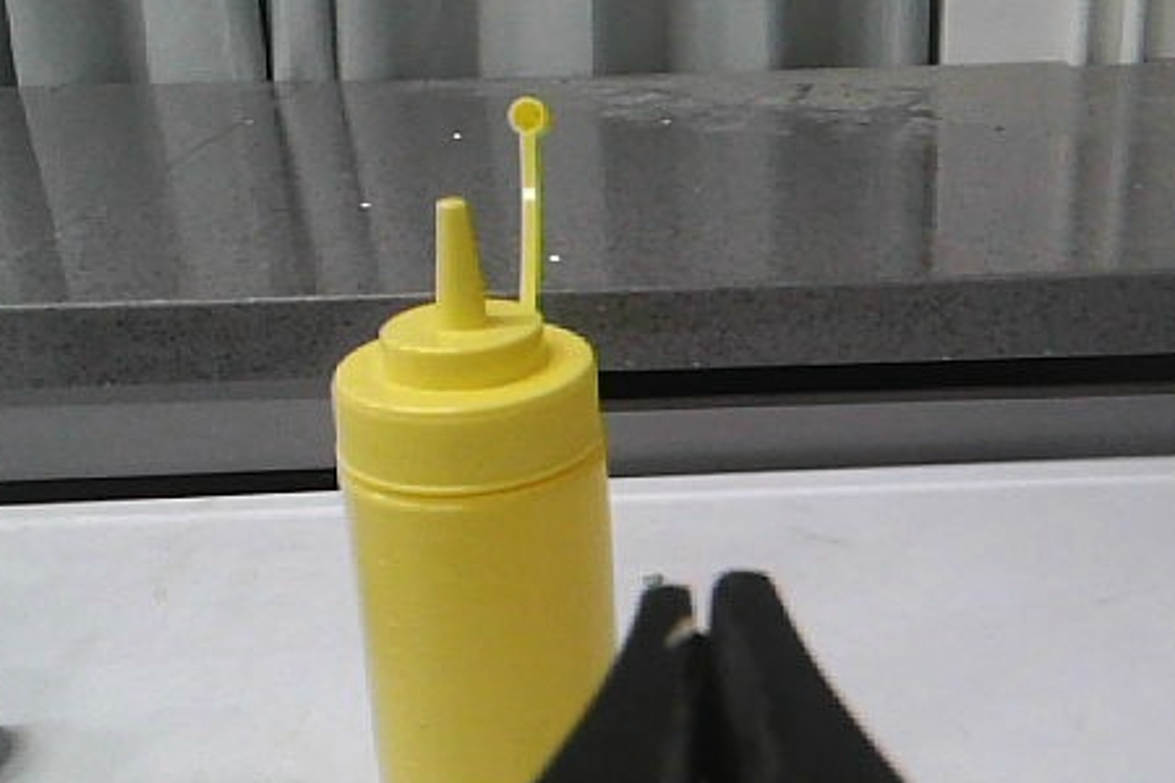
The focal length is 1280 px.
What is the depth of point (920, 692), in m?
0.451
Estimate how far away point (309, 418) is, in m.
0.606
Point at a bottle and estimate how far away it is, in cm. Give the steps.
Position in the image: (471, 458)
Edges: (350, 519), (604, 484)
Apparent size = √((604 − 350)² + (519 − 484)²) = 256 px
True size ≈ 5.9 cm
Depth = focal length × true size ÷ apparent size = 1280 × 5.9 ÷ 256 = 29.5 cm
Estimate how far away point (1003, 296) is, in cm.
57.6
